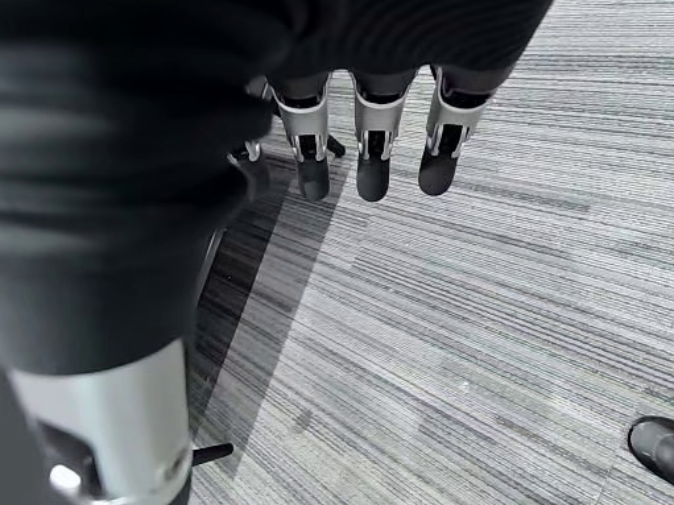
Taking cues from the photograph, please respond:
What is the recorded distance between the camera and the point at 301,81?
0.358ft

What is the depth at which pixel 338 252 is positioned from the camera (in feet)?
2.554

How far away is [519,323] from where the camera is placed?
0.578 metres

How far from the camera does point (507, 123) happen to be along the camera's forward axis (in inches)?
25.80

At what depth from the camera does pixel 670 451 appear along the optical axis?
1.440ft

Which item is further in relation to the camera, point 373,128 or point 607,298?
point 607,298

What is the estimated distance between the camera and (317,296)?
0.785m

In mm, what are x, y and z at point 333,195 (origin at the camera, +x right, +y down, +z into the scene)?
(-10, -111, 818)

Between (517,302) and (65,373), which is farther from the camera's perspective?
(517,302)

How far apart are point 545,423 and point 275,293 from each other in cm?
52.7

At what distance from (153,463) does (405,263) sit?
0.642 meters

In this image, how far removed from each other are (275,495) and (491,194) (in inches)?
25.25

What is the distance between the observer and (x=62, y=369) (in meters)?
0.059

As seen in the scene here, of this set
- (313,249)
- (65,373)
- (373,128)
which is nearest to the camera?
(65,373)

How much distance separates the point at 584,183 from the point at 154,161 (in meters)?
0.637

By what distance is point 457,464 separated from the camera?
58.0 centimetres

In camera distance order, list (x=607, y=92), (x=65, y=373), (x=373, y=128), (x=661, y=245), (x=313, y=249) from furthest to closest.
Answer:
(x=313, y=249)
(x=607, y=92)
(x=661, y=245)
(x=373, y=128)
(x=65, y=373)

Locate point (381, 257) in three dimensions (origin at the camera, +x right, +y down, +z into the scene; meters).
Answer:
(0.076, 0.009, 0.725)

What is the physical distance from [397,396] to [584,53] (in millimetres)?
577

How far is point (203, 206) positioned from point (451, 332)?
60.8 centimetres

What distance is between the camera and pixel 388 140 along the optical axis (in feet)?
0.526

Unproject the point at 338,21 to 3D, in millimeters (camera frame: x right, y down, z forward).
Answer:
(0, -39, 73)
